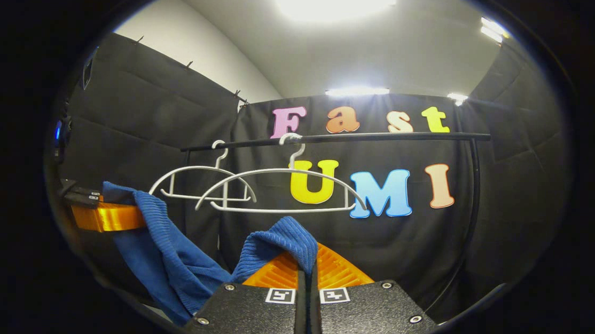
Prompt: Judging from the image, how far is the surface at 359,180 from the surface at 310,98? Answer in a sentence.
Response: Taking depth into account, the surface at 359,180 and the surface at 310,98 are 80.5 centimetres apart.

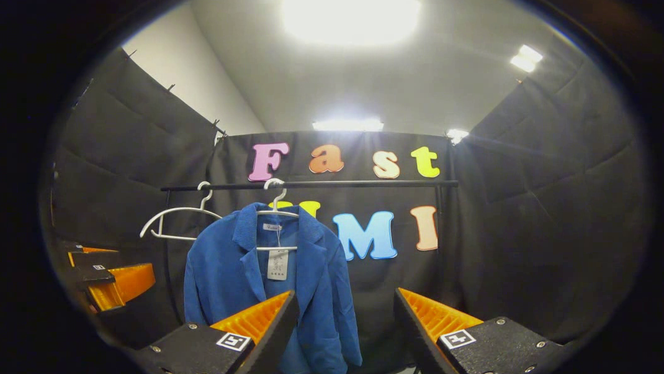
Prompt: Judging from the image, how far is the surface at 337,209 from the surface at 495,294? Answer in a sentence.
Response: Taking depth into account, the surface at 337,209 and the surface at 495,294 are 101.8 centimetres apart.

